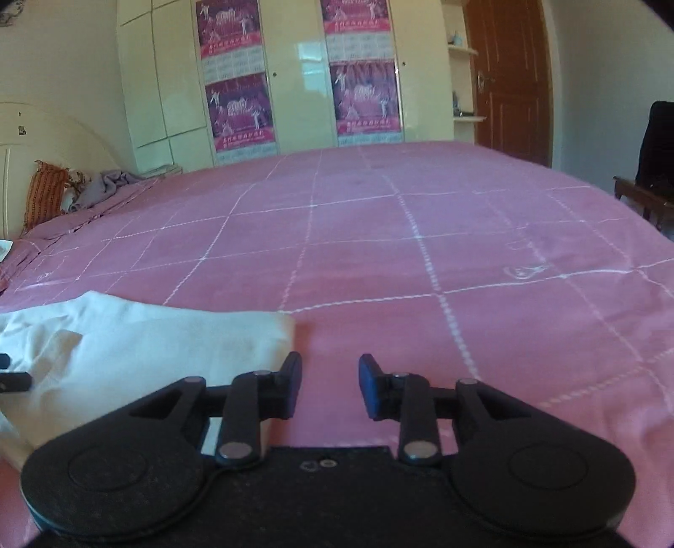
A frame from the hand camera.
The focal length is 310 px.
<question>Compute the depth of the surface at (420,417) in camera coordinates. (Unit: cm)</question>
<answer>Depth: 7.0 cm.</answer>
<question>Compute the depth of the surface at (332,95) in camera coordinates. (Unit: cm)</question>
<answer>Depth: 159.7 cm.</answer>
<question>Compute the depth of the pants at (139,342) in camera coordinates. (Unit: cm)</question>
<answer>Depth: 25.3 cm.</answer>
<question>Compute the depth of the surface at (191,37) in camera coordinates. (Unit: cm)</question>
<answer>Depth: 131.6 cm.</answer>
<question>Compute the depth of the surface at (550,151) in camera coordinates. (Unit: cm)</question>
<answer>Depth: 210.0 cm.</answer>
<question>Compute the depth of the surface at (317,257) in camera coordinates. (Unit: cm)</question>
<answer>Depth: 36.9 cm.</answer>
